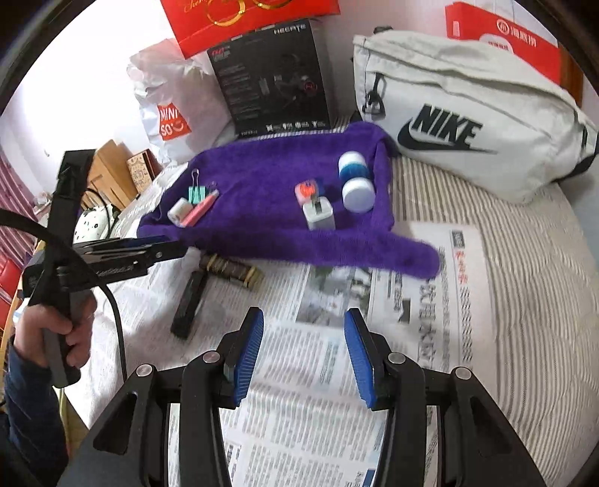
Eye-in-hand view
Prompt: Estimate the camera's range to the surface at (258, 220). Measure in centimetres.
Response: About 27.5 cm.

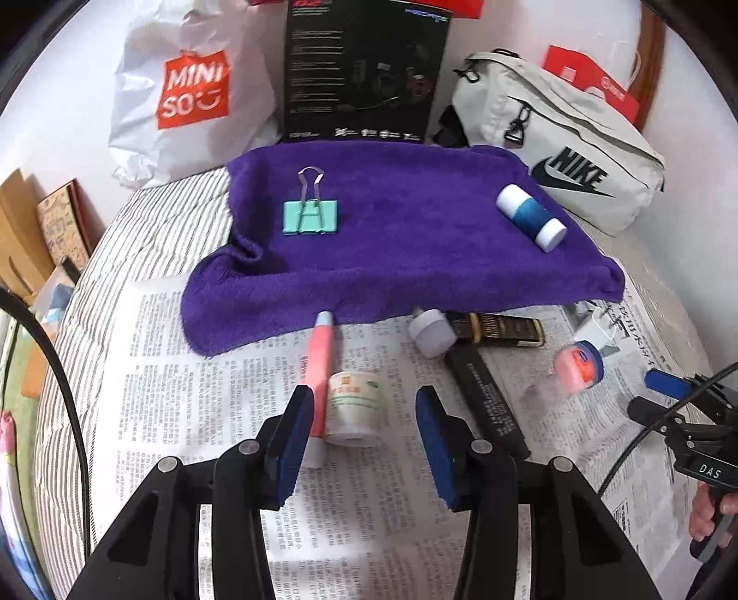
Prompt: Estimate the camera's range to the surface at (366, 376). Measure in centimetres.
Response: About 14.0 cm.

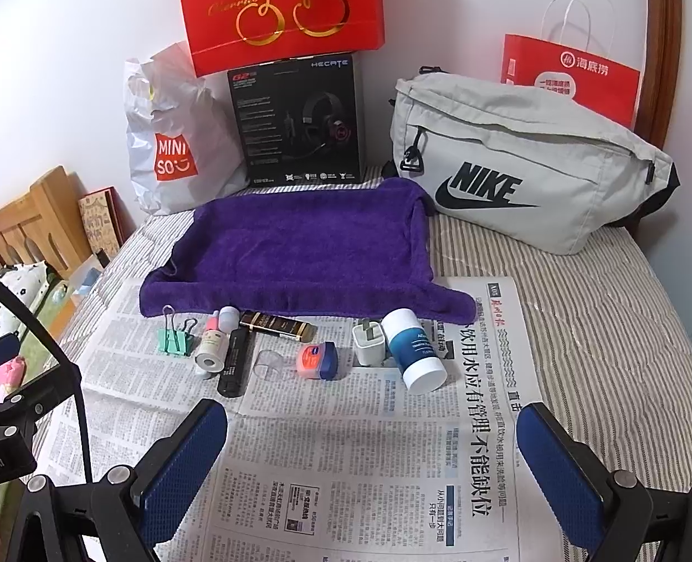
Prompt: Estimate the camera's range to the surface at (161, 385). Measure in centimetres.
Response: About 31.2 cm.

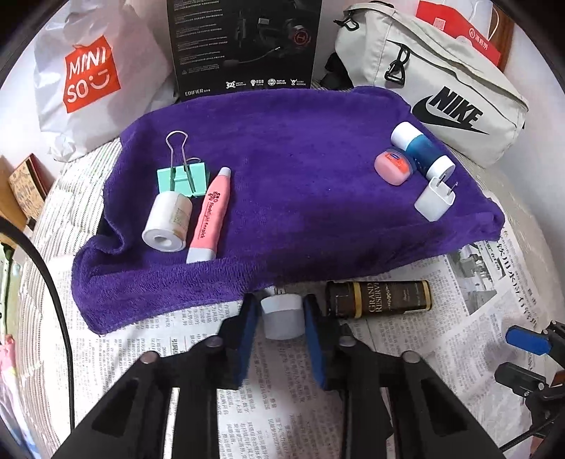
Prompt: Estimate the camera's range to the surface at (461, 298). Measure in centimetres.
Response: About 12.9 cm.

